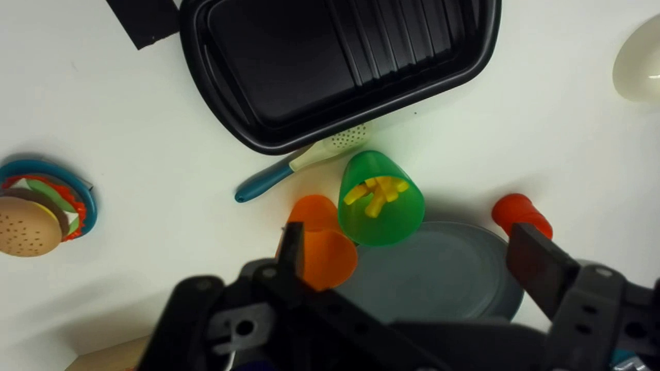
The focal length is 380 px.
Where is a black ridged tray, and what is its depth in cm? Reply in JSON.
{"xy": [289, 67], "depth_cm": 34.4}
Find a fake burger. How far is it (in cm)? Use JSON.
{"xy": [31, 221], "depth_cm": 34.0}
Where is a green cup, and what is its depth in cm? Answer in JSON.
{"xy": [382, 205], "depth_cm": 38.4}
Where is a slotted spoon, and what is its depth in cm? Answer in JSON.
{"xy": [273, 178], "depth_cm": 39.0}
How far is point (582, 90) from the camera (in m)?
0.374
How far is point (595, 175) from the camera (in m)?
0.425
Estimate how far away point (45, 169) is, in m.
0.372
